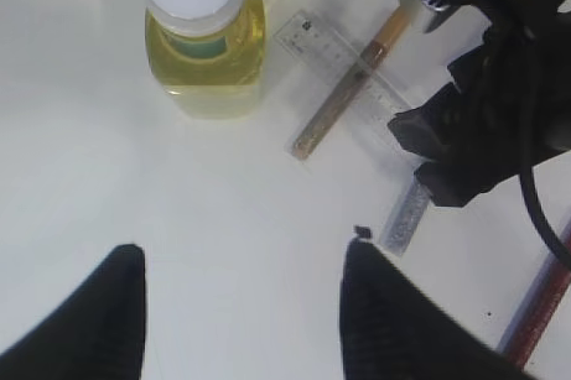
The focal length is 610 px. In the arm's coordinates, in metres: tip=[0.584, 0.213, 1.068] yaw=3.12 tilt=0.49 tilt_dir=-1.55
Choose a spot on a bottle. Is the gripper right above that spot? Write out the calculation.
Bottle: at (206, 15)
Spot straight below the gripper: (247, 224)
Offset right in the picture: about -0.016 m
Offset up in the picture: about 0.086 m
Picture right, in the arm's axes = (cos(yaw), sin(yaw)) = (cos(3.12), sin(3.12)) = (-1.000, 0.022)
Picture up, in the arm's axes = (-sin(yaw), cos(yaw)) = (-0.022, -1.000)
Move = offset right * picture right + offset up * picture up = -0.016 * (-1.000, 0.022) + 0.086 * (-0.022, -1.000) = (0.014, -0.086) m
Goal = tip + move = (0.584, 0.213) + (0.014, -0.086) = (0.598, 0.127) m
Length of the move = sqrt(0.014^2 + (-0.086)^2) = 0.087 m
Lined up (within 0.02 m)? 0.087 >= 0.02, so no
